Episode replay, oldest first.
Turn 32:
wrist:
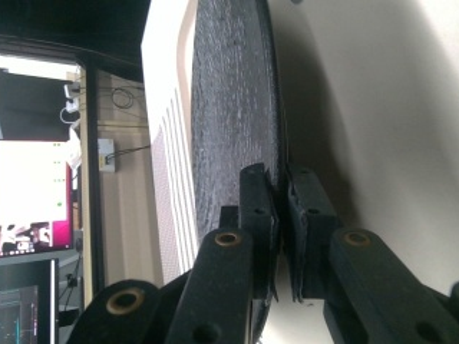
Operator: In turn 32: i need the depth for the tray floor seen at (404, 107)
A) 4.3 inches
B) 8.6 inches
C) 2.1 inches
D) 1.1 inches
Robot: A) 4.3 inches
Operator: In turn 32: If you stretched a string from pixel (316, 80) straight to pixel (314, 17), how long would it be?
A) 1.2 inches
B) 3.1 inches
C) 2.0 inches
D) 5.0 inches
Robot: A) 1.2 inches
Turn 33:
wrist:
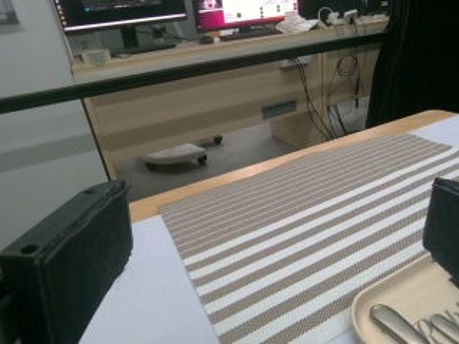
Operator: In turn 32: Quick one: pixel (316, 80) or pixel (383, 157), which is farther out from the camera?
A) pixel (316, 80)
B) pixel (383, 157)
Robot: A) pixel (316, 80)
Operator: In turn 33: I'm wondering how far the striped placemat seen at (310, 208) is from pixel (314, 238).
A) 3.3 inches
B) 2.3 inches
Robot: B) 2.3 inches
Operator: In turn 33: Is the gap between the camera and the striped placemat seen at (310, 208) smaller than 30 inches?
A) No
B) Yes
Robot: B) Yes
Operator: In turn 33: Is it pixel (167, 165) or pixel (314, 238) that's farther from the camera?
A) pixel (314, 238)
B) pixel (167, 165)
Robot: B) pixel (167, 165)
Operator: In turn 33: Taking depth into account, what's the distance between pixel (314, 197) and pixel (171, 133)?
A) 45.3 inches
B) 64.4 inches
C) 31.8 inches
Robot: A) 45.3 inches
